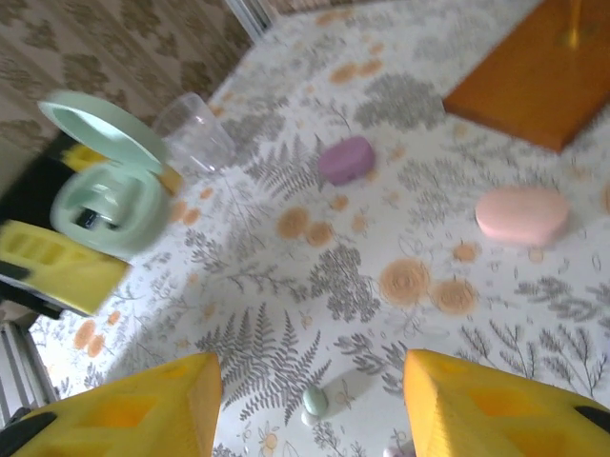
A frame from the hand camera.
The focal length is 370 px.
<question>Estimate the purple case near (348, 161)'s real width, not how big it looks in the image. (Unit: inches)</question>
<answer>2.3</answer>
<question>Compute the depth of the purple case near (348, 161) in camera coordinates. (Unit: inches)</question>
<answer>14.9</answer>
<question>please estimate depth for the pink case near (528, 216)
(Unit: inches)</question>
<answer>10.2</answer>
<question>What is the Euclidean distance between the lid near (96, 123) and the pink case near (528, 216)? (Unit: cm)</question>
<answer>26.6</answer>
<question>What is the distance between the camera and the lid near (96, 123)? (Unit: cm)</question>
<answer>14.7</answer>
